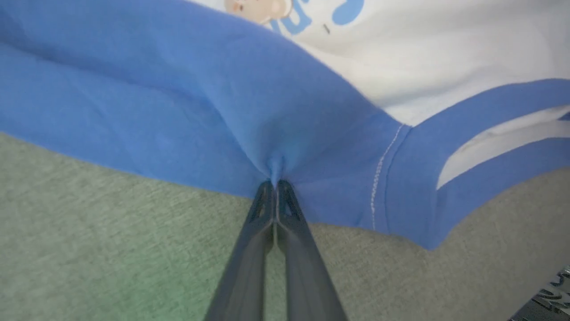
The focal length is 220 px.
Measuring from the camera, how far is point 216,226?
0.10 meters

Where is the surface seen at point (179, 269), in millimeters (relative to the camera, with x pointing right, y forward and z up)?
(-45, 94, -50)

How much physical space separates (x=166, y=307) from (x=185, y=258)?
0.071ft

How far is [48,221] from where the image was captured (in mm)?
86

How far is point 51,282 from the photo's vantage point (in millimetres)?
84

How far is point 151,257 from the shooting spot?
0.09 m

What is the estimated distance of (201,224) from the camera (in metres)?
0.10

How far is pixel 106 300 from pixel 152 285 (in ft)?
0.06

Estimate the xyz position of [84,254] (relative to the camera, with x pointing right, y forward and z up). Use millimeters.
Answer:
(-83, 88, -41)

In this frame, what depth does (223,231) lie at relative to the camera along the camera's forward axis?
9.6 centimetres

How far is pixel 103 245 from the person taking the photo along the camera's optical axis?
0.294 ft

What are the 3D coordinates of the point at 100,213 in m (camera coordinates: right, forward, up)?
(-0.077, 0.090, -0.024)

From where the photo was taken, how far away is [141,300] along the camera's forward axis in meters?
0.09

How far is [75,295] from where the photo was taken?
8.6cm
